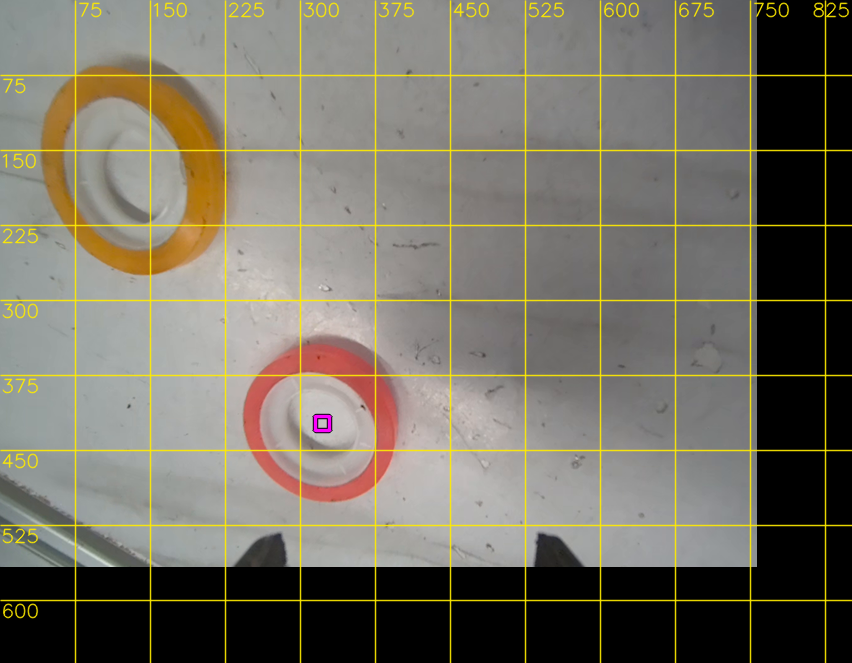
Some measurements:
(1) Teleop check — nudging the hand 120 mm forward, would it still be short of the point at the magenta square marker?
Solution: No
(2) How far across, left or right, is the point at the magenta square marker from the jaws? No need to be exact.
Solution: Left: 31 mm
